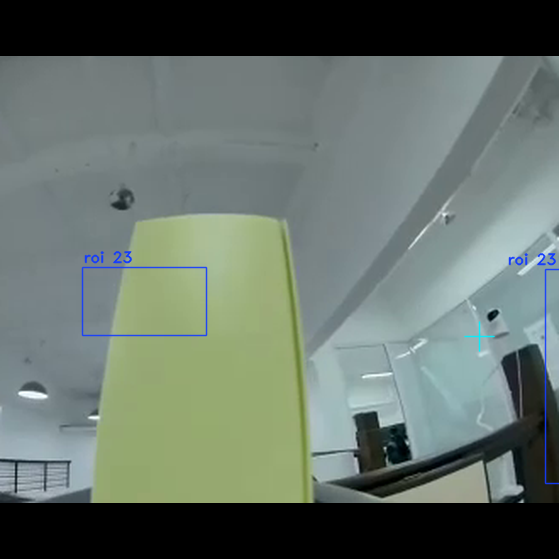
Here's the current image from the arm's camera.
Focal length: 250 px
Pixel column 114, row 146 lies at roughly 1.93 m from the camera.
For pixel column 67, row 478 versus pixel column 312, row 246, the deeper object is pixel column 67, row 478.
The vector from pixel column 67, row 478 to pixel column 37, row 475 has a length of 0.94 m.
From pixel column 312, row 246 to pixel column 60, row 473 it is 7.36 m.
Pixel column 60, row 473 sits 3.50 m from the camera.
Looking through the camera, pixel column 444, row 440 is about 2.81 m away.
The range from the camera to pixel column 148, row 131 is 1.95 m.
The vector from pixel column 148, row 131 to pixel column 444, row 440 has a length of 4.75 m.
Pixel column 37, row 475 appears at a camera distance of 2.93 m.
